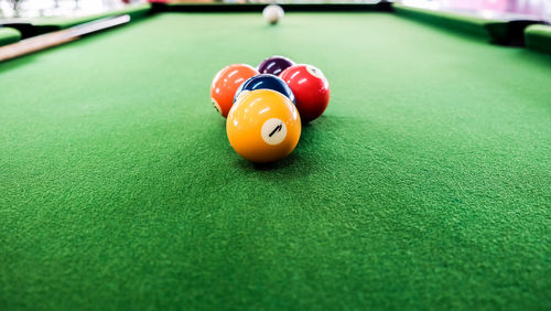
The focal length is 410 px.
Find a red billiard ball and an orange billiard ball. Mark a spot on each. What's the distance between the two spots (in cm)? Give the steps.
Red billiard ball: at (308, 89), depth ≈ 40.1 cm
Orange billiard ball: at (263, 126), depth ≈ 32.2 cm
Gap in the image plane ≈ 5.8 cm
Depth gap = 40.1 - 32.2 = 7.9 cm
Total distance = sqrt(gap in the image plane^2 + depth gap^2) = sqrt(5.8^2 + 7.9^2) = 9.8 cm
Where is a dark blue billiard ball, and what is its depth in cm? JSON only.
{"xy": [265, 85], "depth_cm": 36.9}
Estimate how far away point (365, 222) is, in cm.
27.6
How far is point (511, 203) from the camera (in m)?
0.29
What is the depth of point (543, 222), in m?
0.28
